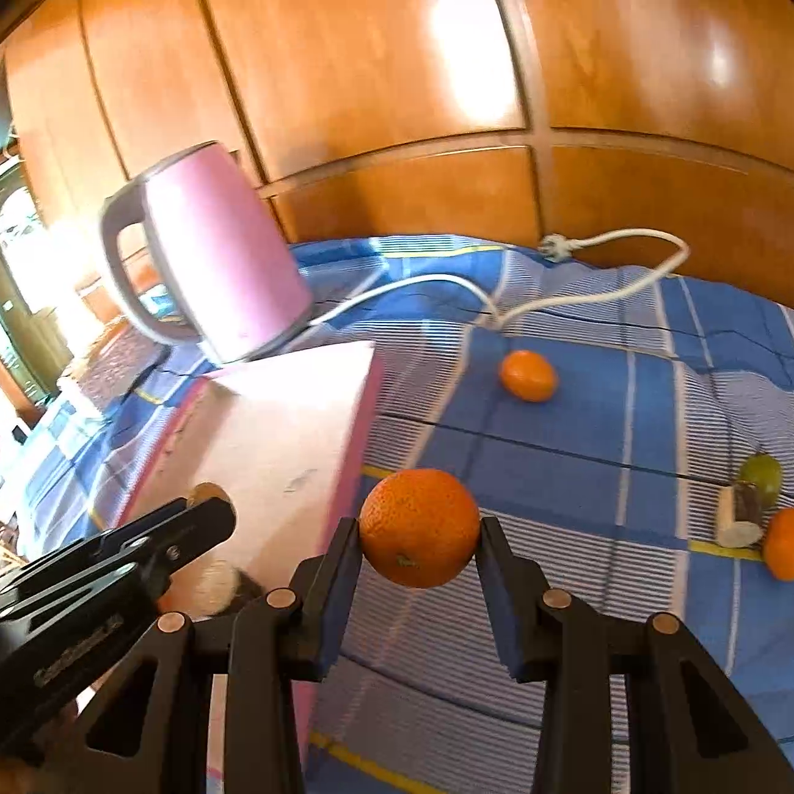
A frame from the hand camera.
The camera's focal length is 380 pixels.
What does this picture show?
A gripper is holding an orange fruit above a bed-like surface covered in blue checked cloth, with a pink kettle, a shallow pink-edged box and more fruit around it.

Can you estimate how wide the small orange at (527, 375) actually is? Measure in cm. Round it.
That'd be about 4cm.

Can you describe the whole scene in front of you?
Your black gripper holds an orange fruit over a blue and white checked cloth, with a smaller orange fruit lying further back and more items at the right edge. On the left are a shallow box with pink sides and a pink kettle with a grey handle, and a white cord runs across the cloth. Behind everything is a wall of brown wooden panels.

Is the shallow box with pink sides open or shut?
It is open.

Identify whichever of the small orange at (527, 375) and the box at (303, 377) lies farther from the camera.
It would be the box.

